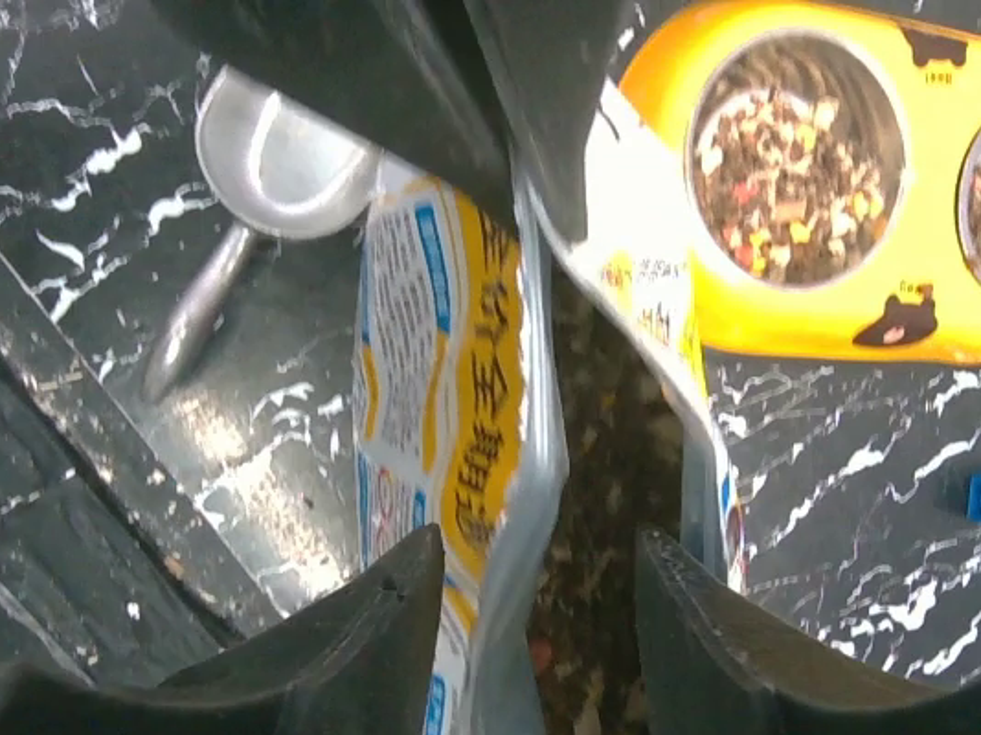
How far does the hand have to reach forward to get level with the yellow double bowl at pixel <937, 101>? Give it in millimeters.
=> 331 millimeters
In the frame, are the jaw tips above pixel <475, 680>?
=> Yes
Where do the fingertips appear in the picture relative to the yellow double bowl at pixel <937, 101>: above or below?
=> Below
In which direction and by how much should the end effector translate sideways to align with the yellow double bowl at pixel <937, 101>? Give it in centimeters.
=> Right 22.4 centimeters
